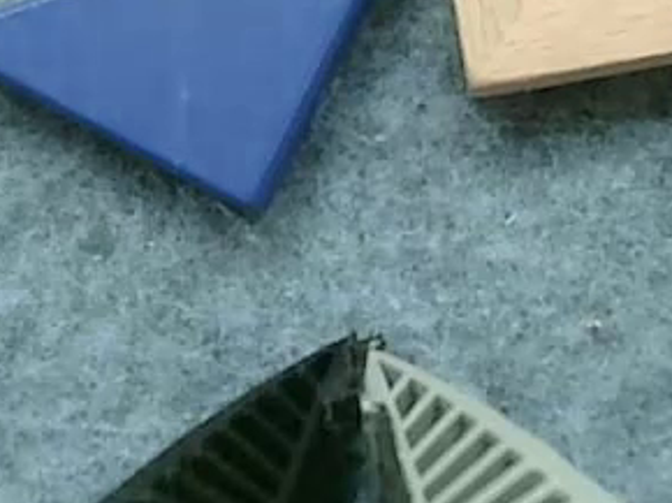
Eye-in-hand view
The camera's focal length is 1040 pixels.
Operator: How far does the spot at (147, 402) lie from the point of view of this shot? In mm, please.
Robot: I'd estimate 139 mm.
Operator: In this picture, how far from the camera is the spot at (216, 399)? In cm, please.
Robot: 13.8 cm from the camera.
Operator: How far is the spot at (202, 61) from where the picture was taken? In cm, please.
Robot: Approximately 12.8 cm.
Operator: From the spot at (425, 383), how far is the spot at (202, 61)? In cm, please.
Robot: They're about 4.8 cm apart.
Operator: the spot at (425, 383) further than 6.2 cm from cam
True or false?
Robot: true
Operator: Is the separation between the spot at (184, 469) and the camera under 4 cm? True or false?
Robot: false
